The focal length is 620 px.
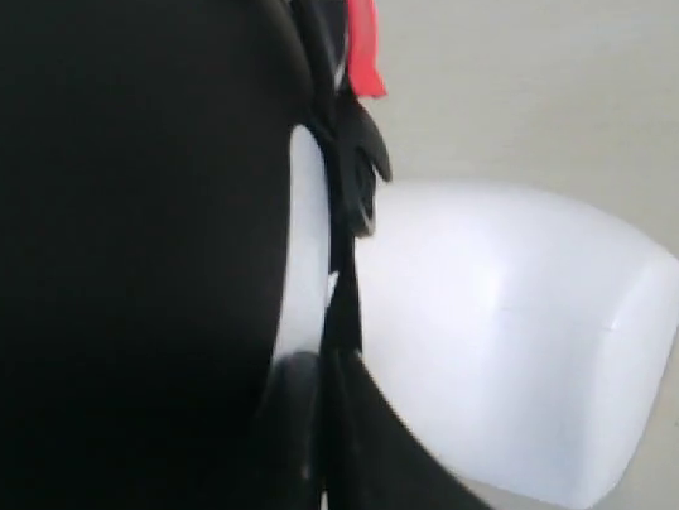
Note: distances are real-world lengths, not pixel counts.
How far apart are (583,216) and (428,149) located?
18.0 cm

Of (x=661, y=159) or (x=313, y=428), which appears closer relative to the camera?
(x=313, y=428)

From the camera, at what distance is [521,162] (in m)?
0.38

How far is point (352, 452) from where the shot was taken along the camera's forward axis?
0.08 m

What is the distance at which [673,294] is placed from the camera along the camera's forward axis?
27.2 cm

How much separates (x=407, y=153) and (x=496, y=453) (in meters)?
0.24

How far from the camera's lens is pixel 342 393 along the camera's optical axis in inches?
3.89

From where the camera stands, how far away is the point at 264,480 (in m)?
0.07

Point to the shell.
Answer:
[90, 206]

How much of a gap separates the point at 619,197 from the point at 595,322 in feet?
0.34

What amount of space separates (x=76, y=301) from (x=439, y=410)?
22.3cm

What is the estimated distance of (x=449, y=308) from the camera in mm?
280

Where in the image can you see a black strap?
(341, 287)

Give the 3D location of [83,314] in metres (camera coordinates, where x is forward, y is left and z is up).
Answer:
(0.094, 0.038, -0.009)

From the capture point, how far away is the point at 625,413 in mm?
269

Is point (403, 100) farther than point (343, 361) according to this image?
Yes

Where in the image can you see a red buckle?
(360,29)

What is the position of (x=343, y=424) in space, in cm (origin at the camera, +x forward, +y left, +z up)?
(9.1, -0.1, -2.4)

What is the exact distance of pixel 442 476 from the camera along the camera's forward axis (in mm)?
78

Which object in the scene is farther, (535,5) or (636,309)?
(535,5)
